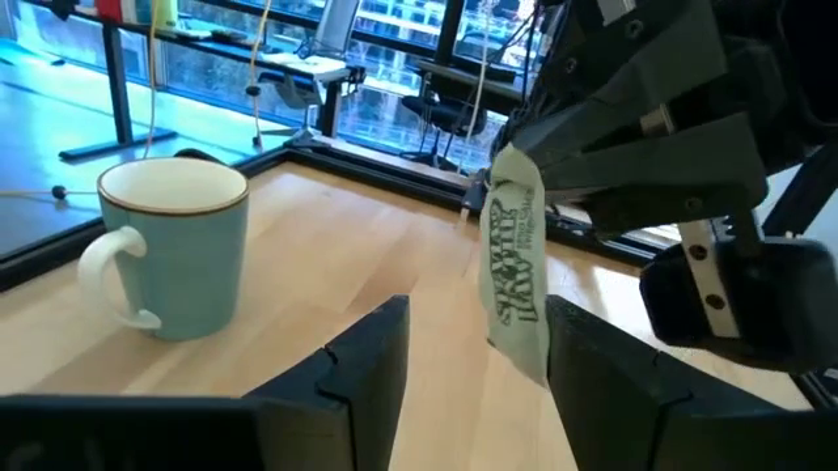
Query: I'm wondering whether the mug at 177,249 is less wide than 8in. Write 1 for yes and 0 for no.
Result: 1
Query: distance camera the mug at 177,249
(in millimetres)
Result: Measured from the camera, the mug at 177,249 is 284mm away.
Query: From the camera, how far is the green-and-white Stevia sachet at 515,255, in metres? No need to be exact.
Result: From the lens, the green-and-white Stevia sachet at 515,255 is about 0.11m away.
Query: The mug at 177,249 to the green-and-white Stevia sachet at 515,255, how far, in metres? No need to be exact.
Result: The vector from the mug at 177,249 to the green-and-white Stevia sachet at 515,255 has a length of 0.26m.
